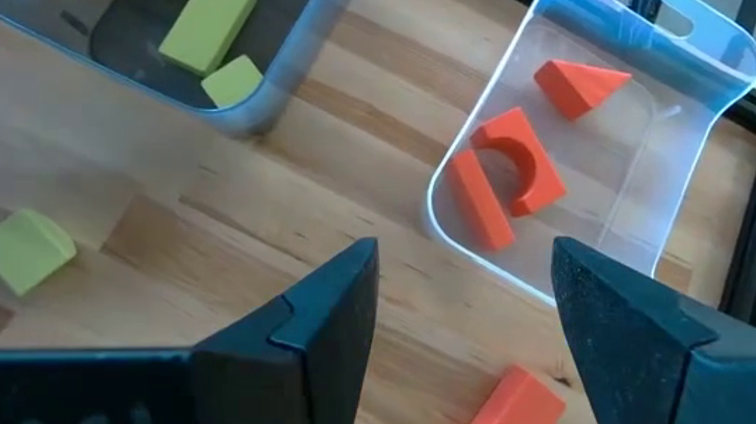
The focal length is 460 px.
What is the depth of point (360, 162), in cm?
28.8
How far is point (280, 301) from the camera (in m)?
0.073
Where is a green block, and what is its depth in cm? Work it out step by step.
Position in the image: (27, 246)
Endpoints: (5, 220), (48, 276)
Size in the image = sqrt((48 - 5)^2 + (276 - 220)^2) = 71 px
True size ≈ 3.8 cm
Distance from the camera = focal length * true size / size in the image = 460 * 3.8 / 71 = 24.6 cm
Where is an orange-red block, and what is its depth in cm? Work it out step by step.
Position in the image: (579, 84)
Endpoints: (569, 62), (602, 102)
Size in the image = sqrt((602 - 569)^2 + (102 - 62)^2) = 52 px
True size ≈ 3.3 cm
Distance from the camera = focal length * true size / size in the image = 460 * 3.3 / 52 = 29.2 cm
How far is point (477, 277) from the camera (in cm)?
29.0
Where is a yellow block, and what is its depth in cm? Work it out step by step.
Position in the image: (219, 6)
Endpoints: (185, 8), (232, 38)
Size in the image = sqrt((232 - 185)^2 + (38 - 8)^2) = 56 px
True size ≈ 3.1 cm
Distance from the camera = focal length * true size / size in the image = 460 * 3.1 / 56 = 25.5 cm
